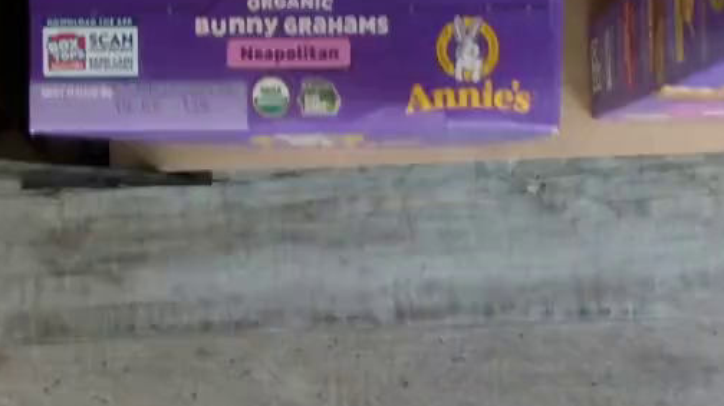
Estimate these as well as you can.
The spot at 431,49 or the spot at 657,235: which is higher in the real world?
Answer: the spot at 431,49
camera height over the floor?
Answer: 491 millimetres
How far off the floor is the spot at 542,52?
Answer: 274 millimetres
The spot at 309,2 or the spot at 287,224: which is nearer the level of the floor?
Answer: the spot at 287,224
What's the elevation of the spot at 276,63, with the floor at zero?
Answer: 276 millimetres
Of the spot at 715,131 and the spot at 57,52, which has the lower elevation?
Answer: the spot at 715,131
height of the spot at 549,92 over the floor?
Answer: 273 millimetres
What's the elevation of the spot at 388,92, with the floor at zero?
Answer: 275 millimetres
